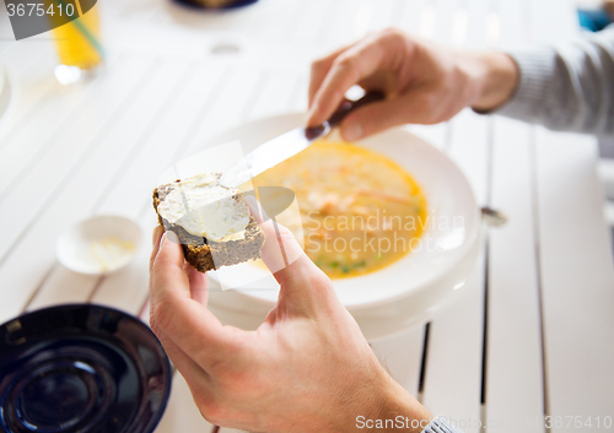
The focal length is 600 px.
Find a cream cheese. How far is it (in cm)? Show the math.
Position in the image: (206, 209)
Edges: (166, 196), (248, 222)
Size in pixels = √((248 - 166)² + (222 - 196)²) = 86 px
Physical size ≈ 4.9 cm
Distance from the camera = focal length · physical size / size in pixels = 600 · 4.9 / 86 = 34.2 cm
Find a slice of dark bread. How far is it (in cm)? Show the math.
Position in the image: (211, 248)
Edges: (154, 207), (259, 258)
Size in pixels = √((259 - 154)² + (258 - 207)²) = 117 px
Physical size ≈ 6.9 cm
Distance from the camera = focal length · physical size / size in pixels = 600 · 6.9 / 117 = 35.4 cm
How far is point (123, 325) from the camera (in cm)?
50.7
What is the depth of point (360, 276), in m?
0.441
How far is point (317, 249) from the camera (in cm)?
41.9
